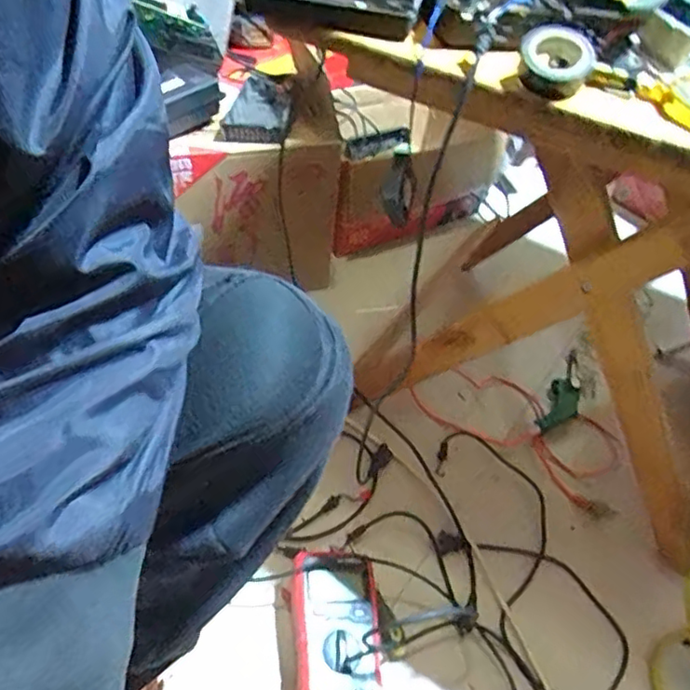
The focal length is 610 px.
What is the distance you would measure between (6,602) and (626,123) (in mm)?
447

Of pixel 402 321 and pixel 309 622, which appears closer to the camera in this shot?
pixel 309 622

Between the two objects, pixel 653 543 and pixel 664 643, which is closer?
pixel 664 643

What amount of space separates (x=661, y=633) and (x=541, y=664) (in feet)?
0.480

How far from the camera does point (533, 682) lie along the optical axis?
670 mm

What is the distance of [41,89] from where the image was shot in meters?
0.196

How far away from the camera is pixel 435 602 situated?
71.4cm

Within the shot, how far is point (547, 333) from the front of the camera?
3.487ft

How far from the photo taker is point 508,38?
1.570ft

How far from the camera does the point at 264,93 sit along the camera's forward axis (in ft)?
3.178

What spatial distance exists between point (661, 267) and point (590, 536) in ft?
1.325

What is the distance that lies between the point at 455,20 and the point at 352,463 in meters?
0.524

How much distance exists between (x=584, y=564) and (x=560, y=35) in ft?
2.023

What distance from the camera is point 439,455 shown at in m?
0.887

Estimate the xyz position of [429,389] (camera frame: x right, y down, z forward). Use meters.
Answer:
(0.133, 0.070, 0.959)

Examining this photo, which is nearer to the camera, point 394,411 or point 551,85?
point 551,85

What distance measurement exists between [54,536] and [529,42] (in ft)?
1.379

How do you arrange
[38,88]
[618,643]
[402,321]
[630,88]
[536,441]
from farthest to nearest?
[402,321] > [536,441] > [618,643] > [630,88] > [38,88]

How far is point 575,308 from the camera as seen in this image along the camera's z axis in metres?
0.629

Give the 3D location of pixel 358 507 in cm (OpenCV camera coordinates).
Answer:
(1.8, 21.0, 79.3)

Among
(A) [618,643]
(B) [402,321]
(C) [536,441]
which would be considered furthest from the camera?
(B) [402,321]

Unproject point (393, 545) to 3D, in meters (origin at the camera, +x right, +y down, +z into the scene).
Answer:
(0.062, 0.257, 0.788)

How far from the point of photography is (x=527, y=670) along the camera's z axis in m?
0.676
